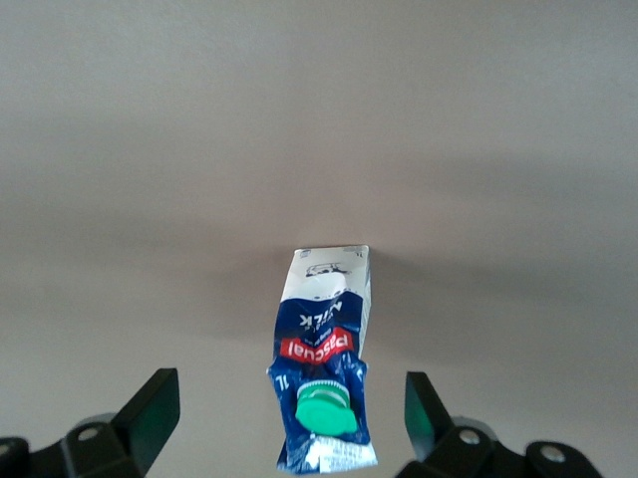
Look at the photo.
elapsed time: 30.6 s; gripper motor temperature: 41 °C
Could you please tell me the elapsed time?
The elapsed time is 30.6 s.
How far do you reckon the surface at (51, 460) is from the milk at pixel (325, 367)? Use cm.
roughly 14.4 centimetres
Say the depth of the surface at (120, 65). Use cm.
roughly 34.4 centimetres
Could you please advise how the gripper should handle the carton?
Please grip it gently by its sides so that it isn't crushed and doesn't spill.
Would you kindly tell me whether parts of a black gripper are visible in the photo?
Yes, black gripper fingers are visible at the lower left and lower right.
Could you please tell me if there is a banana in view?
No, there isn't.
